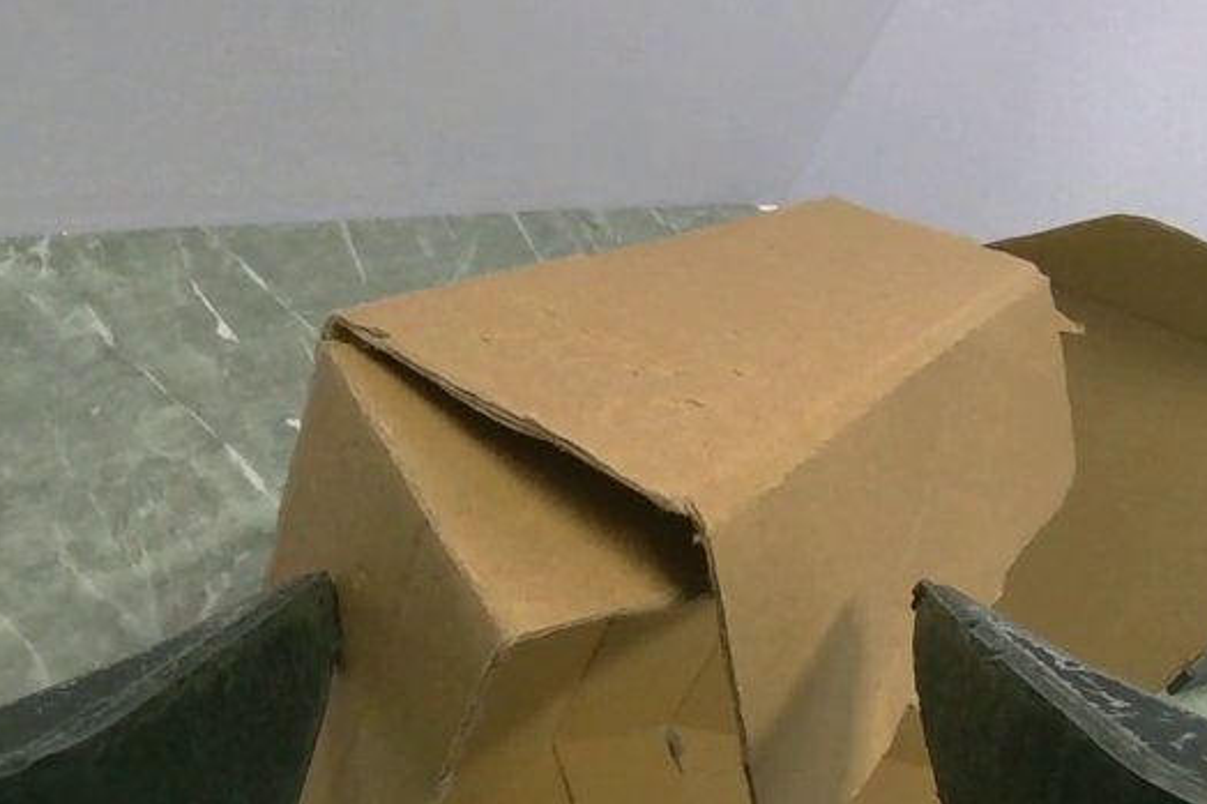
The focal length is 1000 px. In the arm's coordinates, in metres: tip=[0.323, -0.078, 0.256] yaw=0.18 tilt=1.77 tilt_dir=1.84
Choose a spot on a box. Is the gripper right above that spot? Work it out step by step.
Box: at (724, 406)
Going straight down, the gripper lands at: (620, 597)
Gap right in the picture ≈ 0.008 m
Gap up in the picture ≈ 0.025 m
Picture right, in the arm's axes = (cos(yaw), sin(yaw)) = (cos(0.18), sin(0.18)) = (0.984, 0.179)
Picture up, in the arm's axes = (-sin(yaw), cos(yaw)) = (-0.179, 0.984)
Move = gap right × picture right + gap up × picture up = 0.008 × (0.984, 0.179) + 0.025 × (-0.179, 0.984) = (0.003, 0.026) m
New position = tip + move = (0.323, -0.078) + (0.003, 0.026) = (0.326, -0.052) m
Distance to move = √(0.003² + 0.026²) = 0.026 m
Lined up (within 0.02 m)? 0.026 ≥ 0.02, so no
